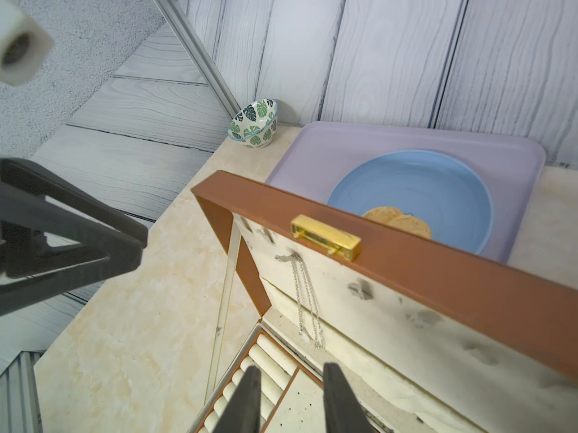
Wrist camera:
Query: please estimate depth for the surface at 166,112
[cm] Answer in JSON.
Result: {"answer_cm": 57.5}
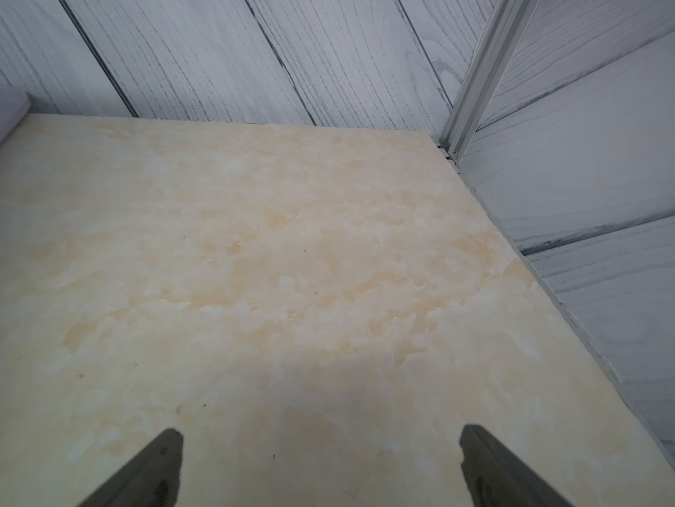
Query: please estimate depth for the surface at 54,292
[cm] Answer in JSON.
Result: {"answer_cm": 17.6}
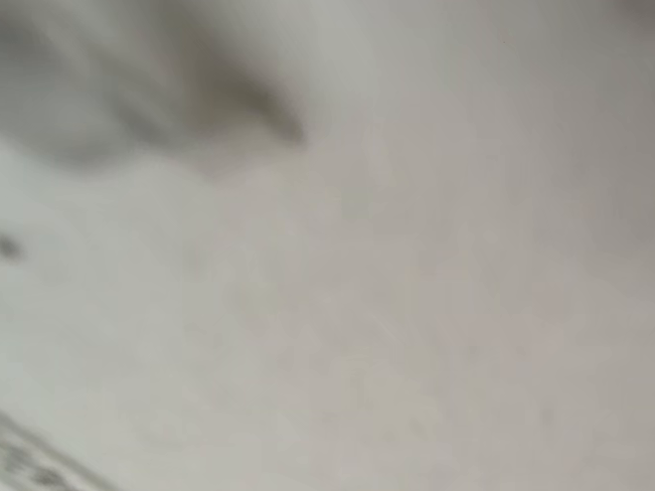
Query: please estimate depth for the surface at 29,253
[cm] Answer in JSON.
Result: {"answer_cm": 5.2}
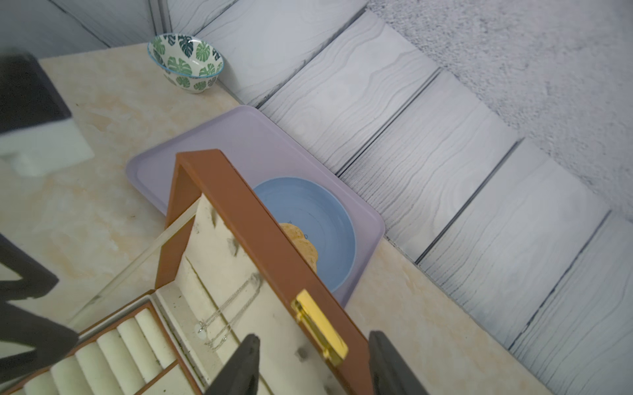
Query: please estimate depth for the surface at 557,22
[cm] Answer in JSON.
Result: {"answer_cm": 25.4}
